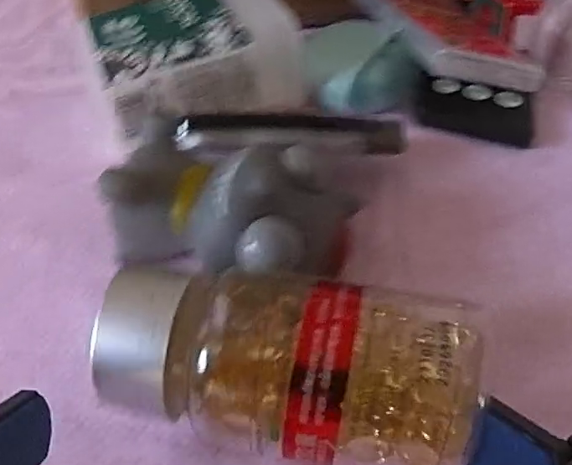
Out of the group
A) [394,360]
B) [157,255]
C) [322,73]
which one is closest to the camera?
[394,360]

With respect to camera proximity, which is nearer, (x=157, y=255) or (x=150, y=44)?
(x=157, y=255)

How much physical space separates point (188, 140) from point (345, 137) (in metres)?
0.05

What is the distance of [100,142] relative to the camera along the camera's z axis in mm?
242

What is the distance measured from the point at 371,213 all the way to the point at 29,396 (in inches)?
5.22

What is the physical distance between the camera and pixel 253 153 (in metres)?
0.18

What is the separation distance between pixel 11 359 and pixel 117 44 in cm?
11.8

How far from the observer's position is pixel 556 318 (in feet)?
0.61

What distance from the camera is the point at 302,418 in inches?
5.05

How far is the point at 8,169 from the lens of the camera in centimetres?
23.2

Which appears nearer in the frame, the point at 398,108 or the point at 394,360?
the point at 394,360

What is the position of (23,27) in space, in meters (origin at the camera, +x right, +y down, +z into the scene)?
(-0.142, -0.113, 0.308)

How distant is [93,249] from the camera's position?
0.20 m

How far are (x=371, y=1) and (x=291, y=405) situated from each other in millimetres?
204

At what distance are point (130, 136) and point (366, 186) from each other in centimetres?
8.7

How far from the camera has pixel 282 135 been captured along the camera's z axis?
199 millimetres

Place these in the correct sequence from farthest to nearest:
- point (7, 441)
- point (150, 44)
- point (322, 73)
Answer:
point (322, 73)
point (150, 44)
point (7, 441)

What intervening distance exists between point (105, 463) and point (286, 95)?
5.86 inches

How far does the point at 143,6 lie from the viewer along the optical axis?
23.6 centimetres

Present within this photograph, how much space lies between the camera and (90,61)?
8.46 inches

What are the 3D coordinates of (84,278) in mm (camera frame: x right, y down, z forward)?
(-66, 15, 197)

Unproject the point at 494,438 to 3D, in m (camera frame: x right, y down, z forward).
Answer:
(0.042, 0.041, 0.116)

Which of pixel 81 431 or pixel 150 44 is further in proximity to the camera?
pixel 150 44
